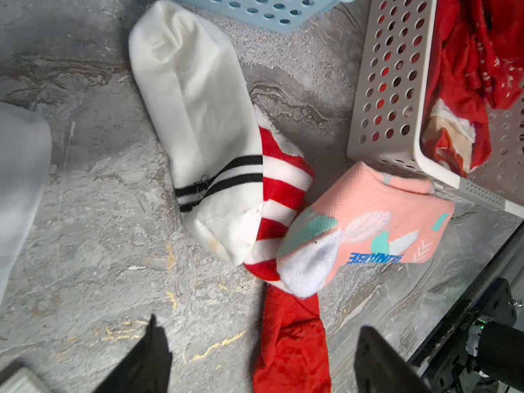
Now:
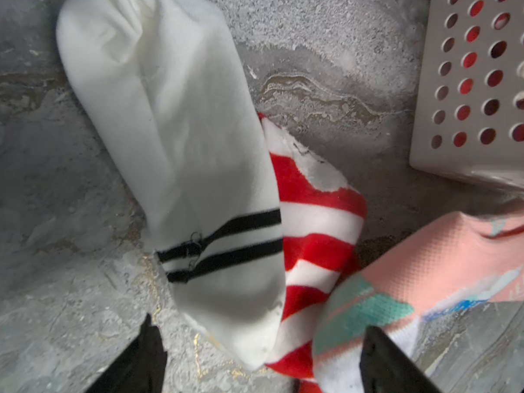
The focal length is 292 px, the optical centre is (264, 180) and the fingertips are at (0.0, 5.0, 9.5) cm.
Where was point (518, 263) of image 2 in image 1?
[416, 227]
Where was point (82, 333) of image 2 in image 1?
[120, 239]
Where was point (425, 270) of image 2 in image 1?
[344, 196]
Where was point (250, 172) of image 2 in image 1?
[246, 133]
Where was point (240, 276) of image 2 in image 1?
[236, 193]
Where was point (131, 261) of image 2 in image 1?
[156, 194]
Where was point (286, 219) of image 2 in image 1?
[265, 164]
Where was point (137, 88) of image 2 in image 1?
[173, 78]
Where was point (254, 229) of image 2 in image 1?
[245, 165]
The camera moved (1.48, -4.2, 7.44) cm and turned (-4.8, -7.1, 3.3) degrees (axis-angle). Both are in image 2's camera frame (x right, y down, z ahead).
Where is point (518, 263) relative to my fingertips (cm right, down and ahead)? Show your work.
Match in image 1: (416, 227)
Lens distortion: small
Corrected for the turn = (416, 227) rotated by (4.8, 7.1, -3.3) degrees = (466, 194)
Shift in y = 194 - 263 = -69 px
Pixels from centre = 194 - 180 = 14 px
Depth = (focal length · move down - pixels from centre · move ahead) / shift = (292 · (-4.2) - 14 · 7.44) / (-69) = (-1226.4 - 104.16) / (-69) = -1330.56 / (-69) = 19.3 cm
Right of the camera ≈ 16.8 cm
Down from the camera ≈ 5.2 cm
Offset = (right, down, depth) - fingertips = (16.8, 5.2, 19.3) - (0.0, 5.0, 9.5) = (16.8, 0.2, 9.8) cm
Between the fingers? no
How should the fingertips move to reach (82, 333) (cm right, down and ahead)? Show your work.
Match in image 1: (120, 239)
Lens distortion: small
Corrected for the turn = (120, 239) rotated by (4.8, 7.1, -3.3) degrees = (167, 218)
Shift in y = 218 - 333 = -115 px
Pixels from centre = 218 - 180 = 38 px
Depth = (focal length · move down - pixels from centre · move ahead) / shift = (292 · (-4.2) - 38 · 7.44) / (-115) = (-1226.4 - 282.72) / (-115) = -1509.12 / (-115) = 13.1 cm
Right of the camera ≈ -8.2 cm
Down from the camera ≈ 6.4 cm
Offset = (right, down, depth) - fingertips = (-8.2, 6.4, 13.1) - (0.0, 5.0, 9.5) = (-8.2, 1.4, 3.6) cm
Between the fingers? no
